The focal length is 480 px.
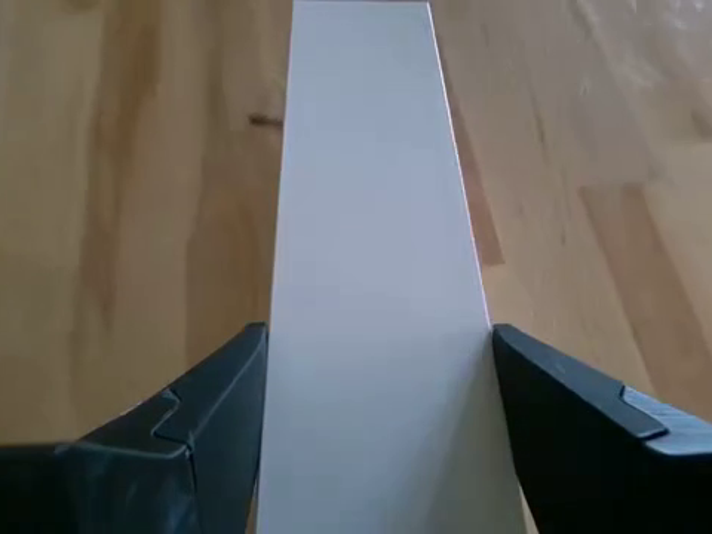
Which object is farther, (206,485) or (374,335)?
(374,335)

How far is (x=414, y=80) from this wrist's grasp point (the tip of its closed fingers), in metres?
0.077

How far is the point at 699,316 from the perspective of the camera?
0.202m

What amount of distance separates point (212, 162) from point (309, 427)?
0.159m

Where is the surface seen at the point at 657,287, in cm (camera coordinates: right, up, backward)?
(12.7, -0.8, -20.6)

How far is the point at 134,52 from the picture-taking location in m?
0.240

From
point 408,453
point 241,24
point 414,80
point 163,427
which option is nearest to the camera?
point 163,427

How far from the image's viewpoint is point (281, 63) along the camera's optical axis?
244 mm

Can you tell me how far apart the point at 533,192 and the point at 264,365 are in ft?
0.563

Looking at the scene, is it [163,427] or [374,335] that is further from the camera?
[374,335]

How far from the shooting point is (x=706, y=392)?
18.9cm

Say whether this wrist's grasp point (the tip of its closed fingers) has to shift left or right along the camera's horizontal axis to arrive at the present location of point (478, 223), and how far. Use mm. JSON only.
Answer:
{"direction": "right", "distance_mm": 46}

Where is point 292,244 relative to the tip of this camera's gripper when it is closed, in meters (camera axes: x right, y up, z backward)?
(-0.022, 0.024, -0.002)

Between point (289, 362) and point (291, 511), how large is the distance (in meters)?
0.027

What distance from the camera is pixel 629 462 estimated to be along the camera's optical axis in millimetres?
62

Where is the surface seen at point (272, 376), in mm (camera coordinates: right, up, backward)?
(-17, -21, -94)

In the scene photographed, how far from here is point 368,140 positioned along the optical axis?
0.416 ft

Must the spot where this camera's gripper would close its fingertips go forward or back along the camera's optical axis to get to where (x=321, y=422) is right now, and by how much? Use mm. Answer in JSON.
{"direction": "back", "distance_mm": 19}

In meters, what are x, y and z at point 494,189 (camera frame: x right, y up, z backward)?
(0.063, 0.035, -0.221)

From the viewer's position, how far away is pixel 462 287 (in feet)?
0.358

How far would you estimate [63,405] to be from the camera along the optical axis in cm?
17.0

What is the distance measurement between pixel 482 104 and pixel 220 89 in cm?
13.0

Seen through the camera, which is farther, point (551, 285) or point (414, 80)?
point (551, 285)

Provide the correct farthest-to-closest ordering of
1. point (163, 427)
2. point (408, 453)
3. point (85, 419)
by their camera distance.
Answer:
1. point (85, 419)
2. point (408, 453)
3. point (163, 427)

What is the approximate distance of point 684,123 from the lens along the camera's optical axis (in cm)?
24.5

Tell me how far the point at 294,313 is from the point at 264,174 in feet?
0.416

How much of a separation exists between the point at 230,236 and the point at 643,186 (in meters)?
0.190
